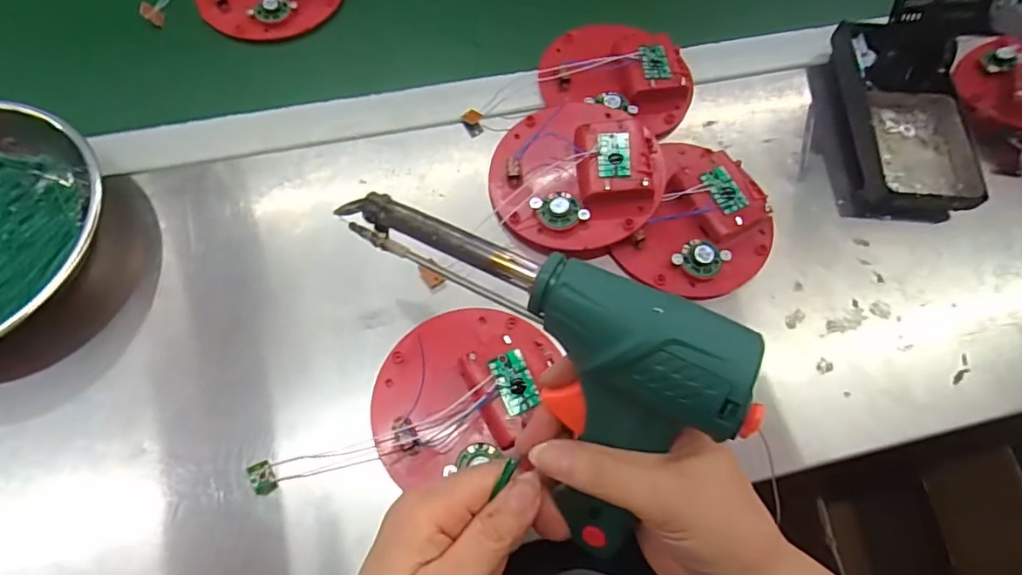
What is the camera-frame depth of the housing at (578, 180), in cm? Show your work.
Opposite edges: (488, 179), (666, 179)
Real size across the line of sight: about 12.6 cm
Size in pixels = 666 - 488 = 178 px
Focal length: about 530 px
Depth = focal length * real size / size in pixels = 530 * 12.6 / 178 = 37.5 cm
